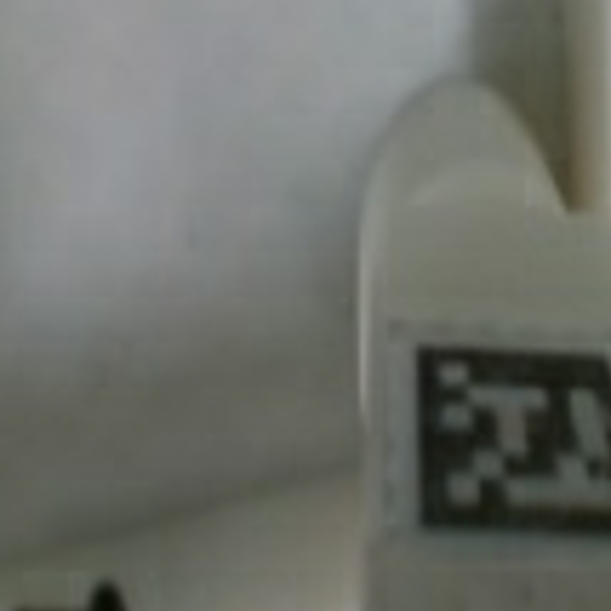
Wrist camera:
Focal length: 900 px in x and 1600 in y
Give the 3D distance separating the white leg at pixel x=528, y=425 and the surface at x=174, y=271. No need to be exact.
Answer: The distance is about 77 millimeters.
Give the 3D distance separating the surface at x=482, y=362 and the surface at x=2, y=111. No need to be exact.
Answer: The distance is about 84 millimeters.
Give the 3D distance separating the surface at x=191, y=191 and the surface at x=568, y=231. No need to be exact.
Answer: The distance is about 62 millimeters.
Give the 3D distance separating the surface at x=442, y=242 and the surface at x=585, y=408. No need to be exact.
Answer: The distance is about 28 millimeters.
